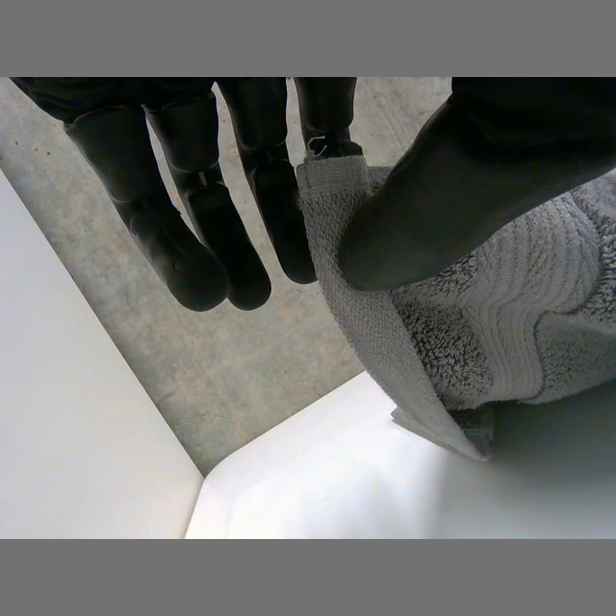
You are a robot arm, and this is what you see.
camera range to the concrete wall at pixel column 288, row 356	62.2 cm
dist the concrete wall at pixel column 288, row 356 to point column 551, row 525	44.9 cm
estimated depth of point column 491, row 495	25.0 cm
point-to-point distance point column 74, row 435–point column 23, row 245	27.7 cm
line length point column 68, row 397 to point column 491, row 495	42.0 cm
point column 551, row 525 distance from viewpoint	20.9 cm
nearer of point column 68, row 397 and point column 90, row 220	Point column 68, row 397
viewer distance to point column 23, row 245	49.6 cm
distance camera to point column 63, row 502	32.6 cm
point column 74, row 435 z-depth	38.7 cm
